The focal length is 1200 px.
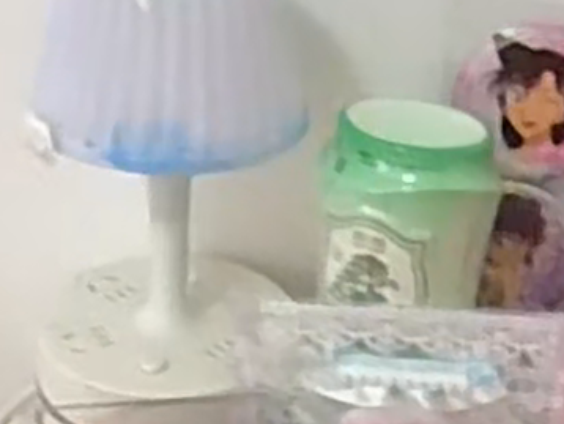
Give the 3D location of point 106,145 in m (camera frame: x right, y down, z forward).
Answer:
(-0.069, -0.026, 0.475)

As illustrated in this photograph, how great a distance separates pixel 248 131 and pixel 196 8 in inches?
2.13

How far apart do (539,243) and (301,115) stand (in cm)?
14.5

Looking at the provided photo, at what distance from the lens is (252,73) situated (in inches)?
19.13

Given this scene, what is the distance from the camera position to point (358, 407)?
0.52m

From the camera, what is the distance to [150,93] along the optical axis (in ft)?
1.53

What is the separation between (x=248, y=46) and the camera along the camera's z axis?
1.579ft

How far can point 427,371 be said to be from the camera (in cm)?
51.5

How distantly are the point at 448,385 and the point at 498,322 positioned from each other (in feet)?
0.12

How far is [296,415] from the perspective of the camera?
20.71 inches

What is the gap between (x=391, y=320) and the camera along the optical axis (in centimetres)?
51.2

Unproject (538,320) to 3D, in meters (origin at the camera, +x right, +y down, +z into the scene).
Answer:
(0.109, 0.046, 0.507)

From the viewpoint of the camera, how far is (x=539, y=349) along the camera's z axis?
1.673 ft

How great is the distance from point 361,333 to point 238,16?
5.66 inches

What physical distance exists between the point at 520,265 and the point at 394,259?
110 millimetres

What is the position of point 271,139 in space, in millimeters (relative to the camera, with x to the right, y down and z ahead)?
(-4, -30, 495)

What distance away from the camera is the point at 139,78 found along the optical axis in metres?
0.47

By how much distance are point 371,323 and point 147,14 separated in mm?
161
